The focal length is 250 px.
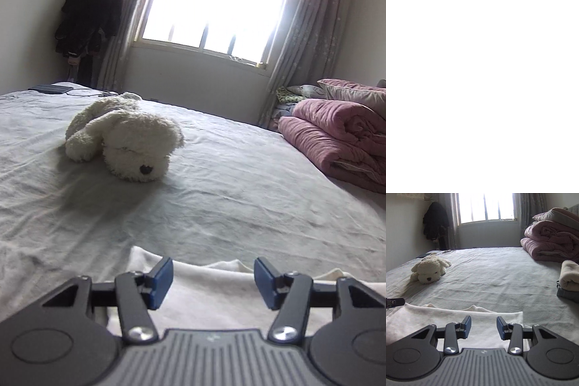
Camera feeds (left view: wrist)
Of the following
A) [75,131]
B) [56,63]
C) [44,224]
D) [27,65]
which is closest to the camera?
[44,224]

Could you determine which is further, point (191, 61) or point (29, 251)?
point (191, 61)

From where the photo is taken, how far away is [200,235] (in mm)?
299

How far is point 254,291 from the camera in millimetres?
212

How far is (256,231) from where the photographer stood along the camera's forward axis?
0.339 meters

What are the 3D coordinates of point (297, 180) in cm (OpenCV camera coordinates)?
(28.2, -3.7, 62.4)

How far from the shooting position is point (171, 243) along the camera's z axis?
270 mm

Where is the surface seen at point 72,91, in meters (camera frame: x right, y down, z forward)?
(-0.693, -0.574, 1.187)

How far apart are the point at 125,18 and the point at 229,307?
2.558m

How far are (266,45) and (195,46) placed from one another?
2.415 feet

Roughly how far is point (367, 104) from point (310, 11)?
1.727m

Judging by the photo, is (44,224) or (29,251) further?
(44,224)

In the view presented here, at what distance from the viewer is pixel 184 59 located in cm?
216.9

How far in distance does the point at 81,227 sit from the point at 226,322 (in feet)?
0.601

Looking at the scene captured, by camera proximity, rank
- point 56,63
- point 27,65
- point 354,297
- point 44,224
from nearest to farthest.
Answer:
point 354,297
point 44,224
point 27,65
point 56,63

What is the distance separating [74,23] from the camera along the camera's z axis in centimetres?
162.4

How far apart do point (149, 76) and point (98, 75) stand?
0.536 meters

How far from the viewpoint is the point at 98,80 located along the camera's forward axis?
2151 mm

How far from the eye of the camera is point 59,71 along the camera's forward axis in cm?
196.8

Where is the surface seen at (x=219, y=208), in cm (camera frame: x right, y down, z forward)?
(3.9, 2.4, 36.9)

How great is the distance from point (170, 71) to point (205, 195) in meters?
2.198

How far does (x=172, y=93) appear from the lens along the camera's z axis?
90.50 inches

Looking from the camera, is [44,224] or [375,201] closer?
[44,224]
